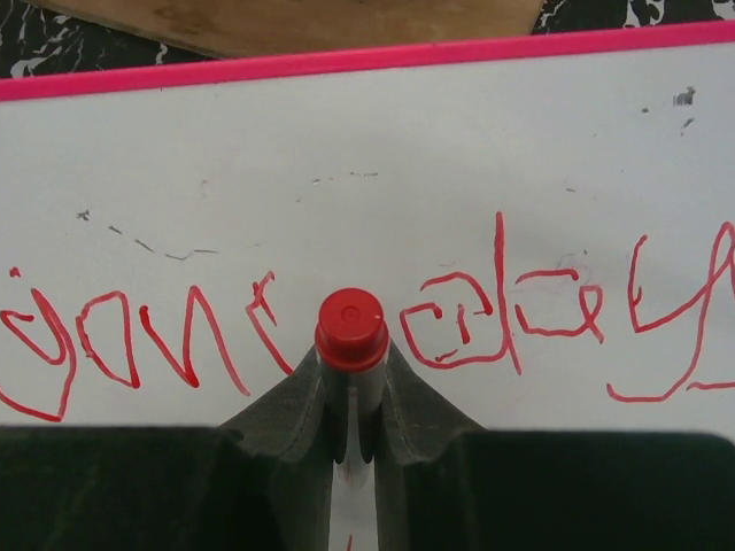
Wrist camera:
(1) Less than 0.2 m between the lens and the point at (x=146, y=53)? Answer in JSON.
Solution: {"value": false}
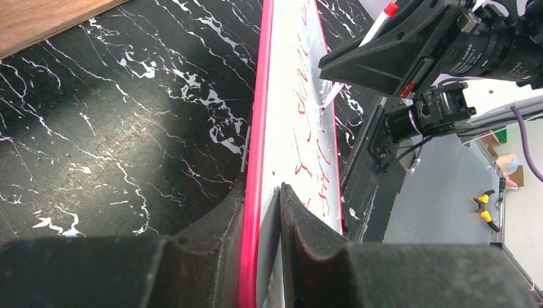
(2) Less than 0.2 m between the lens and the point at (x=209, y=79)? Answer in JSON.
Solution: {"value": false}
